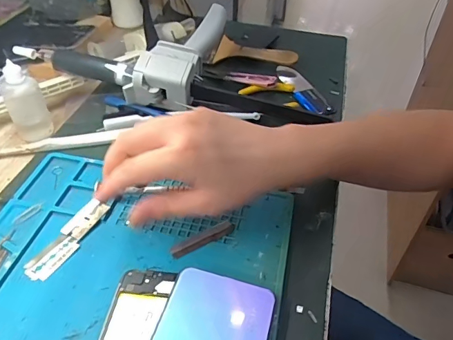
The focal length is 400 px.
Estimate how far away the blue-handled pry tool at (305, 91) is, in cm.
51.4
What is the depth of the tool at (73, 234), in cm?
32.7
